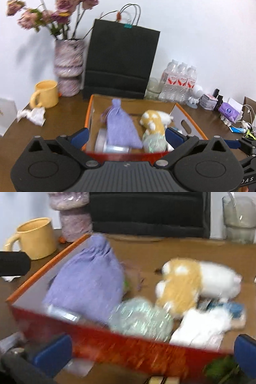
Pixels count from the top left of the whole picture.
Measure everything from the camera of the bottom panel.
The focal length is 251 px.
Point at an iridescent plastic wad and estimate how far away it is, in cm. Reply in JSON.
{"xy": [140, 317], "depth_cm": 27.7}
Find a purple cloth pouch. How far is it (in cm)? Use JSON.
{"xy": [86, 283], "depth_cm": 32.0}
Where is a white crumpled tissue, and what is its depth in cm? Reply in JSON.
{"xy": [204, 323], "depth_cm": 27.9}
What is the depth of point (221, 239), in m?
0.58
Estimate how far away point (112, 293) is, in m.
0.33
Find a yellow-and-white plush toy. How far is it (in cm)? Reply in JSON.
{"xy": [197, 280], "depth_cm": 35.1}
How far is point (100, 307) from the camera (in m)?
0.31
